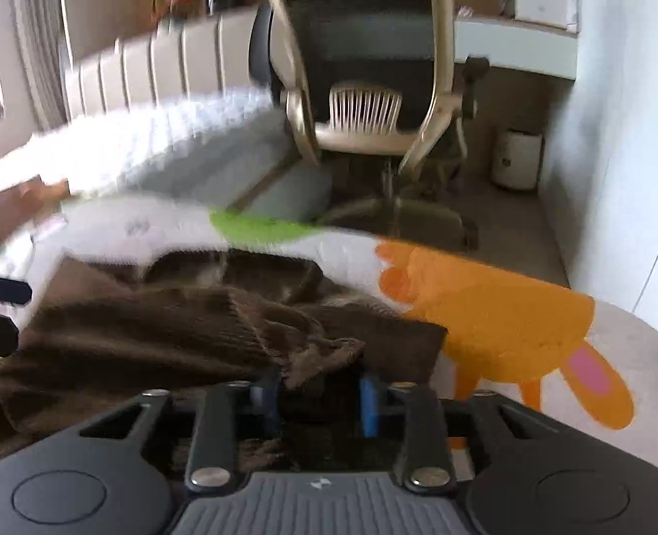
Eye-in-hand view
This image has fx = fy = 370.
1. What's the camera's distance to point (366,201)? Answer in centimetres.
Approx. 122.2 centimetres
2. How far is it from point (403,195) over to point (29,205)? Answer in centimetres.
Approx. 107.6 centimetres
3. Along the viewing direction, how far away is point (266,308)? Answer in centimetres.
Approx. 16.6 centimetres
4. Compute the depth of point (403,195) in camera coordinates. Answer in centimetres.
Approx. 122.7 centimetres
